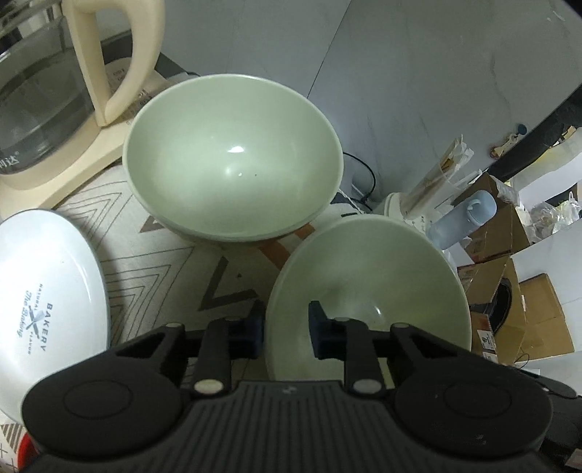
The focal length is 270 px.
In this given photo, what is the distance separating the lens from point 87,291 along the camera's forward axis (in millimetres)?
166

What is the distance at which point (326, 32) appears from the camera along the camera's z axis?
592mm

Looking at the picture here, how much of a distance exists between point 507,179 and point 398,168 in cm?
97.5

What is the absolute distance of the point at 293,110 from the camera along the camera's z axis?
0.679 feet

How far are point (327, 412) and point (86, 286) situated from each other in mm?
198

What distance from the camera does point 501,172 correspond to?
1.132 metres

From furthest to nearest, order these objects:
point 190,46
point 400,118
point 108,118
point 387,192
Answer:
point 387,192
point 400,118
point 190,46
point 108,118

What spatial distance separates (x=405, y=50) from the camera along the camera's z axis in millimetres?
533

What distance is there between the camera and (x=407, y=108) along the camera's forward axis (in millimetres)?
653

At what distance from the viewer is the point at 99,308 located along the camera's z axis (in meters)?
0.153

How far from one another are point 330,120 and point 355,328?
3.004 ft

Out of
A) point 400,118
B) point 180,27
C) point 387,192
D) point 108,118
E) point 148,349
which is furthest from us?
point 387,192

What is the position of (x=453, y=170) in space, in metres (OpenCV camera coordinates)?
(0.328, -0.144, 0.450)

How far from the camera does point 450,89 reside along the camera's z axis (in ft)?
1.717

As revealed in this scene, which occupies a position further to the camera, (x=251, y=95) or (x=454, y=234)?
(x=454, y=234)

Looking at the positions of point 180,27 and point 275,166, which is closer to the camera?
point 275,166

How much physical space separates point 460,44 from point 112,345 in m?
0.821

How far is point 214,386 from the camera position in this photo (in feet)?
0.197

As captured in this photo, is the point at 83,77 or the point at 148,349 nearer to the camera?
the point at 148,349

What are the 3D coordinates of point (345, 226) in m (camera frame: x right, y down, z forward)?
(0.036, -0.011, 0.170)

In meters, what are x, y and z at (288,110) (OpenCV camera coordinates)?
(0.000, -0.112, 0.209)

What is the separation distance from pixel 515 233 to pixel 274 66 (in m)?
1.044

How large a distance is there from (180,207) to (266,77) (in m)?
0.567
